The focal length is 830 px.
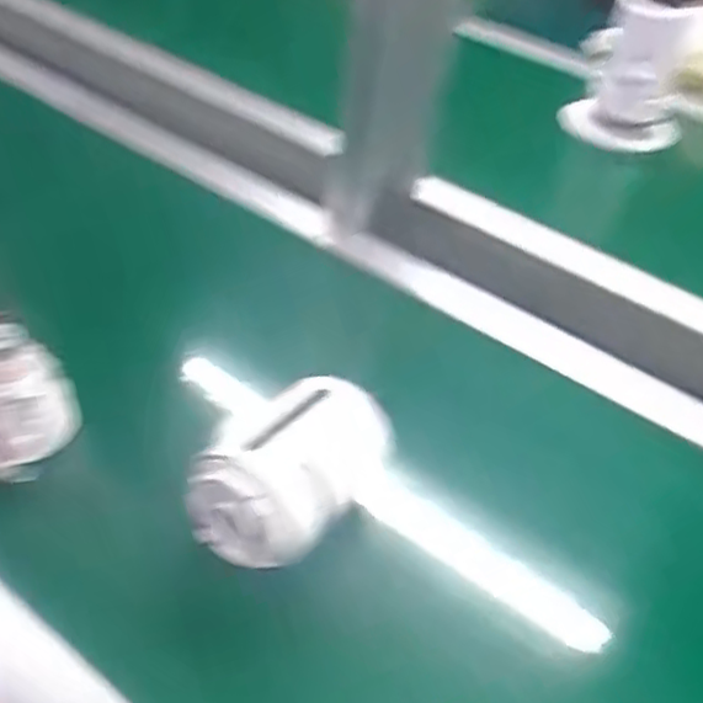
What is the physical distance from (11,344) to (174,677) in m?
0.229

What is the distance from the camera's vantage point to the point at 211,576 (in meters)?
0.517

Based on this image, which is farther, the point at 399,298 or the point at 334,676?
the point at 399,298

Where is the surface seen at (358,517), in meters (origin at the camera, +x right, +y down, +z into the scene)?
(0.004, 0.099, 0.489)

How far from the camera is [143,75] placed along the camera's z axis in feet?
3.202

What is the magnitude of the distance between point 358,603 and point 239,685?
0.294 feet

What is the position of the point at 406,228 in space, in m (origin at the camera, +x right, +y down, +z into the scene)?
(0.053, -0.119, 0.811)

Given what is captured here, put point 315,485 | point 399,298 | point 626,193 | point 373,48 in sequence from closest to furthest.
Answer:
point 315,485
point 373,48
point 399,298
point 626,193

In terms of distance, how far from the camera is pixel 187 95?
0.961 m

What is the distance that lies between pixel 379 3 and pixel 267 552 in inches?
15.20

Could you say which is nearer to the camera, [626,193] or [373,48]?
[373,48]

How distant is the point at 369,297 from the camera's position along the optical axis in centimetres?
77.1

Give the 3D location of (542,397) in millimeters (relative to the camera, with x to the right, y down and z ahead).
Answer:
(150, 36, 663)

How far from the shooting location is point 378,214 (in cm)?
80.0

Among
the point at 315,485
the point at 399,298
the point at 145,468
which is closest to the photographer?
the point at 315,485

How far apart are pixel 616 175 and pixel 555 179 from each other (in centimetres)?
7.8

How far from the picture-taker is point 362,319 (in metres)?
0.790

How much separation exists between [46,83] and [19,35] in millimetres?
247

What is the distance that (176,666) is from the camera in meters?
0.507

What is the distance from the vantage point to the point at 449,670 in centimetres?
50.1

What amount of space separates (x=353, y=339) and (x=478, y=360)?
154 mm

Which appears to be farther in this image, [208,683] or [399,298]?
[399,298]

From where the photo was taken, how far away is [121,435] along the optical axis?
1.915 feet
